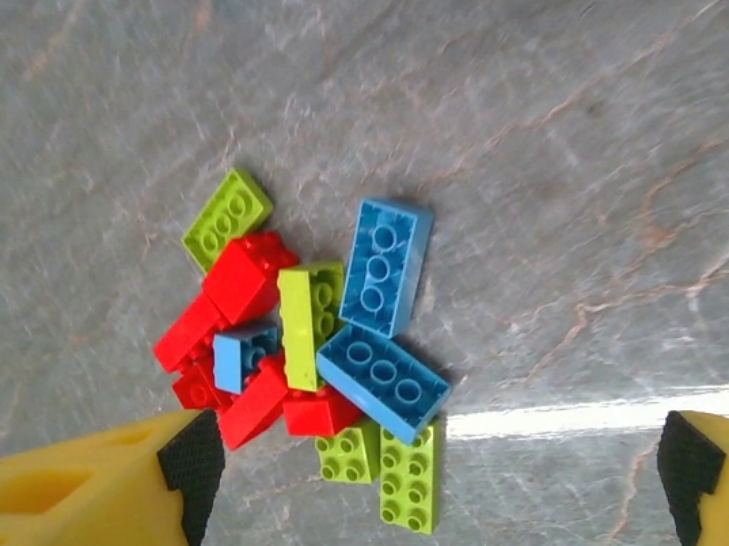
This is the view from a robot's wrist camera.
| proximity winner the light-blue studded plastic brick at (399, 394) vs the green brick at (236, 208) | The light-blue studded plastic brick |
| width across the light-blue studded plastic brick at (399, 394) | 3.6 cm |
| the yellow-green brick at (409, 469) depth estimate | 27.9 cm |
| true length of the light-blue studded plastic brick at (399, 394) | 6.5 cm |
